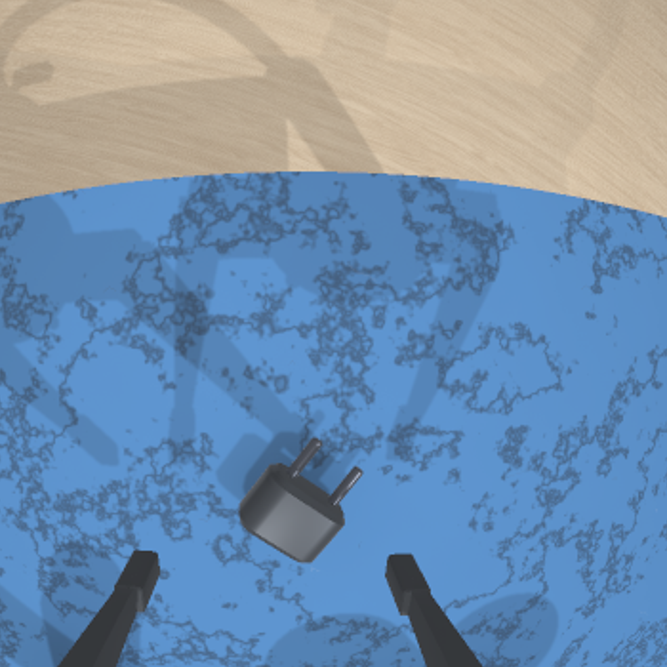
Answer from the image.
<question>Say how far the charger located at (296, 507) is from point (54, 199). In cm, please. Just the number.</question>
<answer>14.7</answer>
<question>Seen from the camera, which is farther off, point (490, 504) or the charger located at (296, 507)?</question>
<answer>point (490, 504)</answer>
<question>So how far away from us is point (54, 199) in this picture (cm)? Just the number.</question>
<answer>14.7</answer>
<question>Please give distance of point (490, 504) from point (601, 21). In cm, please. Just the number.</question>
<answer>151.0</answer>
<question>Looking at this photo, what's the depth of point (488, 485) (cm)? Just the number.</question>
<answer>18.0</answer>
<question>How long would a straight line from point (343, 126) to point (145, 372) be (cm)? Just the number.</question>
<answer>86.7</answer>
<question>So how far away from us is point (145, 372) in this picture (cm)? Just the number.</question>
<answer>15.6</answer>
